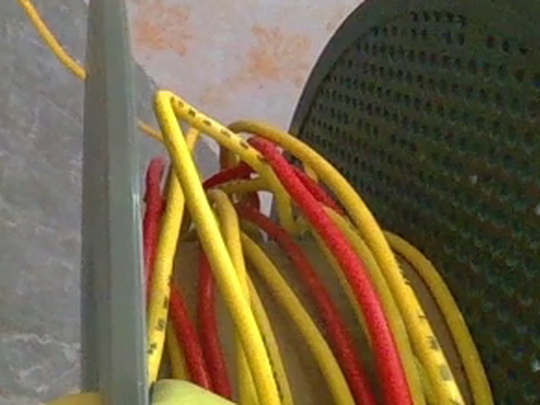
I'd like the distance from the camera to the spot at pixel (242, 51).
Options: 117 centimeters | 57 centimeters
57 centimeters
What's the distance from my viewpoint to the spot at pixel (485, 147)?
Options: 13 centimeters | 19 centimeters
13 centimeters
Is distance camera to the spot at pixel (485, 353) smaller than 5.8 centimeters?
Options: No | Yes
No
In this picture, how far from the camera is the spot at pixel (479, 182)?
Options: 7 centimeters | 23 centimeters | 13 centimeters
13 centimeters
